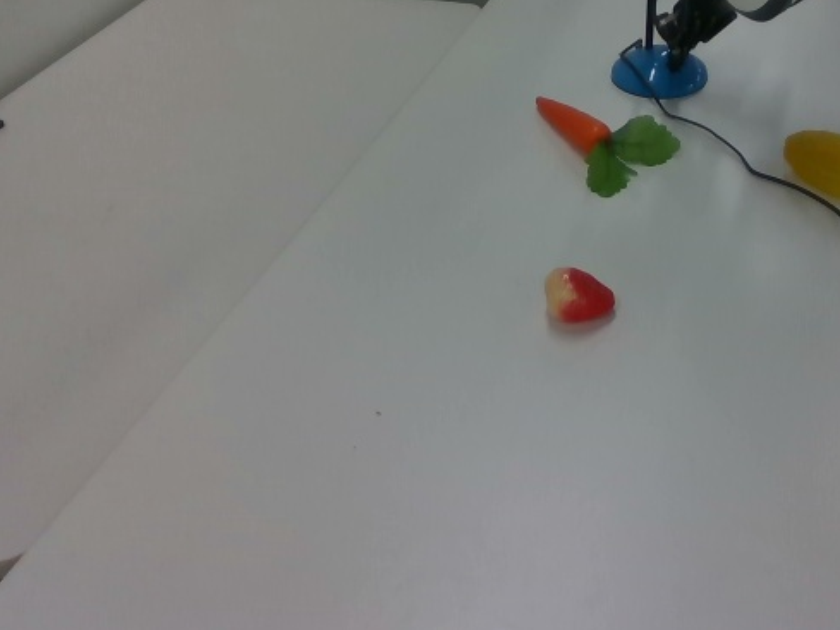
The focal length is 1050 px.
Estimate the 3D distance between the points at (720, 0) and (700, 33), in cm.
9.1
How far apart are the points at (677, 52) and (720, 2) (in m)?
0.128
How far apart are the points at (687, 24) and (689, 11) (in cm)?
2.8
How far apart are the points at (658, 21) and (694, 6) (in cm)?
5.6
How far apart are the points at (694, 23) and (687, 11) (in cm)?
2.3
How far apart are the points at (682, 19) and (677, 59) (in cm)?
9.0
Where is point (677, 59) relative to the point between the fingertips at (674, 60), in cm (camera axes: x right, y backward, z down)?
0.2, 2.2, 0.1
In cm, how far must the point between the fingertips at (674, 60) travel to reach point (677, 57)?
2.3
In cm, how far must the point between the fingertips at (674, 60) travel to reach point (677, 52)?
3.2
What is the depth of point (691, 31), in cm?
140.1
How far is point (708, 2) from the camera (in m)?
1.338
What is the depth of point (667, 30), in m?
1.381
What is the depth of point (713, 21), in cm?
139.9
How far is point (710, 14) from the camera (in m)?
1.353
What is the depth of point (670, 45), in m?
1.417
